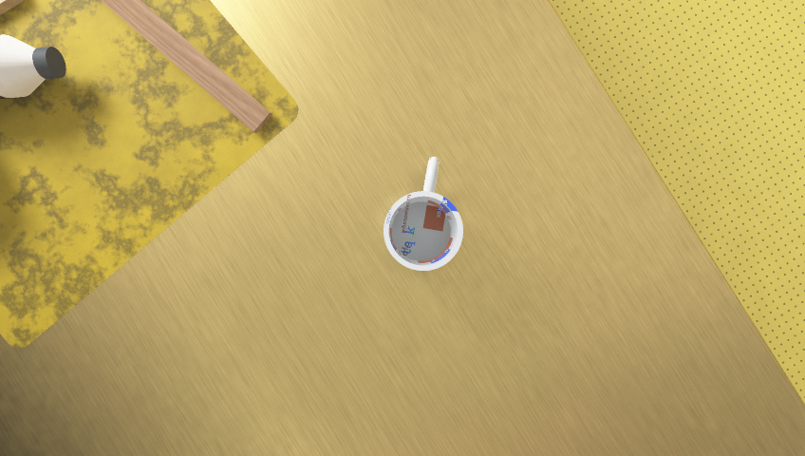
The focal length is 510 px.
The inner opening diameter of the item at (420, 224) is 2.5 inches.
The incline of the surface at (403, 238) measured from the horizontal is 0 degrees.
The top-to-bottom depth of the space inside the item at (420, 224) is 2.4 inches.
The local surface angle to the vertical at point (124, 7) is 90 degrees.
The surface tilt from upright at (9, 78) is 35 degrees.
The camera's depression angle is 89 degrees.
